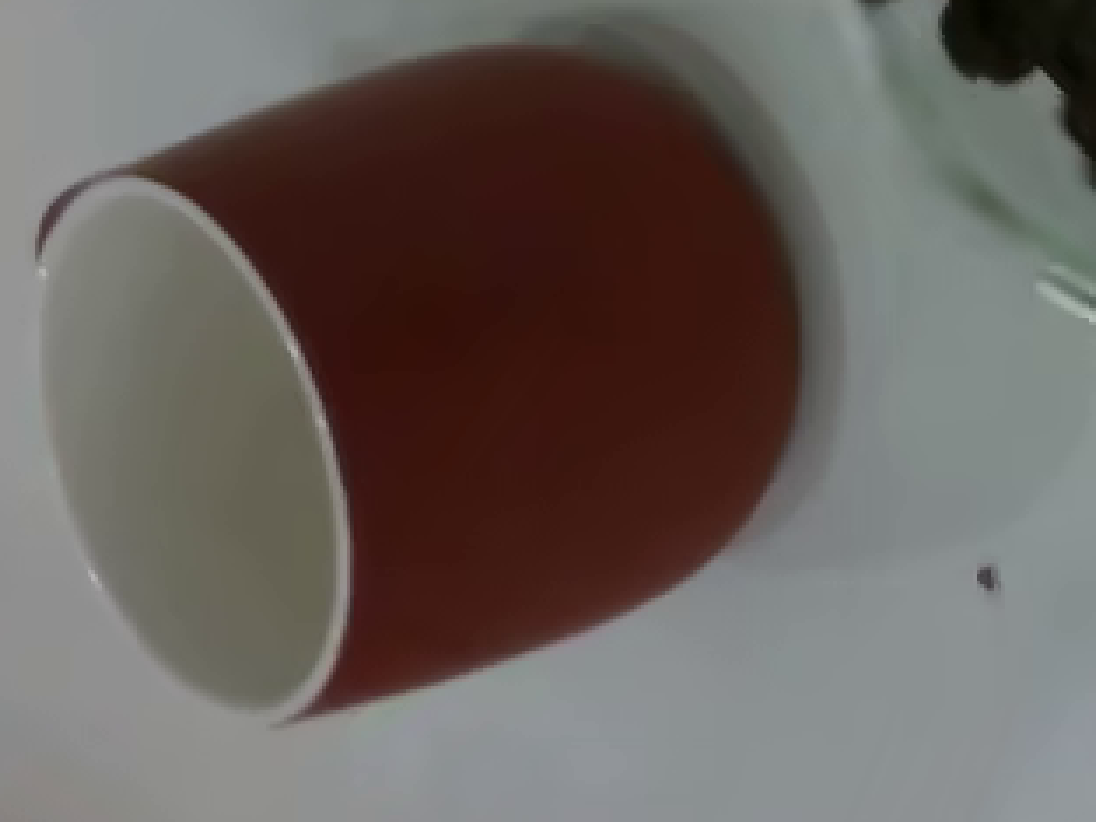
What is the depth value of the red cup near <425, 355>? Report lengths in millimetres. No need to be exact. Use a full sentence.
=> Seen from the camera, the red cup near <425, 355> lies at a depth of 280 millimetres.
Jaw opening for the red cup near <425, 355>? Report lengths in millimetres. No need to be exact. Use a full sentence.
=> The true width of the red cup near <425, 355> is 115 millimetres.
